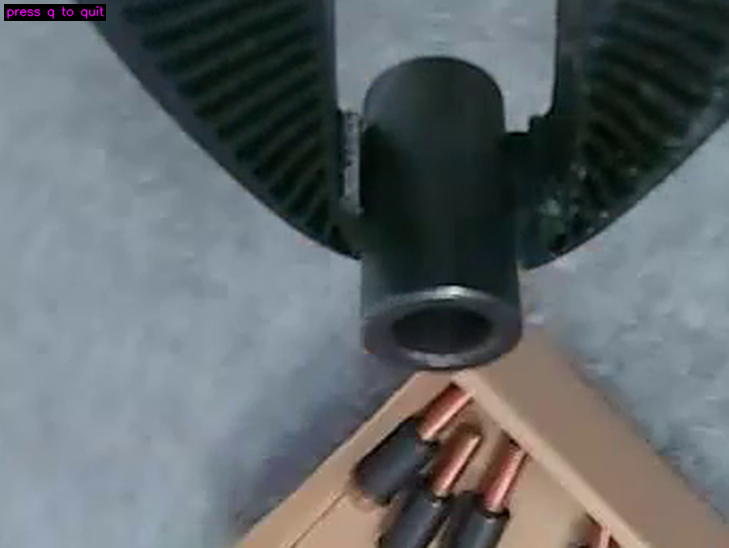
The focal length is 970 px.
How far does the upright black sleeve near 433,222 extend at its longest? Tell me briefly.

That's around 1.7 inches.

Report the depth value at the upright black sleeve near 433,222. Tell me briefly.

4.7 inches, roughly.

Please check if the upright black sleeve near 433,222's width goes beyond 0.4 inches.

Yes.

